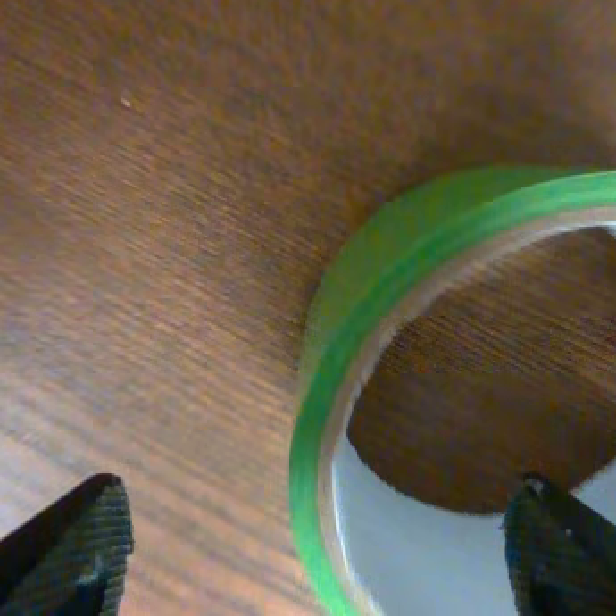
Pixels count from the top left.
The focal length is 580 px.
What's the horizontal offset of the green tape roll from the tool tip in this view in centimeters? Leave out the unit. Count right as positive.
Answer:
+2.2
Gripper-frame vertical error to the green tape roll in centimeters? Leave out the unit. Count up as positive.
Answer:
+5.0
